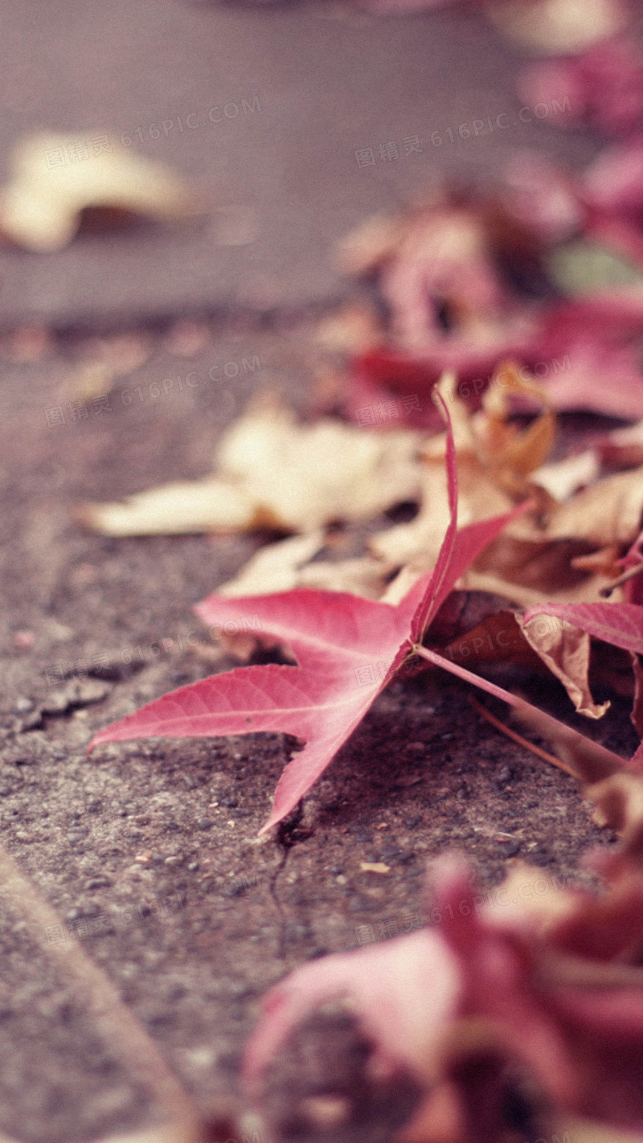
(1) Looking at this photo, what's the depth of the pink maple leaf @ (322, 657)?
Solution: 10.2 inches
(2) Is the small twig @ (520, 737) more than 26 inches from where the picture was taken? Yes or no?
Solution: no
(3) Which of the point at (294, 329) and the beige dried leaf @ (278, 479) is at the front, depth-wise?
Solution: the beige dried leaf @ (278, 479)
(4) camera to the point at (85, 387) distance pls
Solution: 17.3 inches
(5) Now find how far the beige dried leaf @ (278, 479) is from the pink maple leaf @ (322, 657).
Solution: 4.3 inches
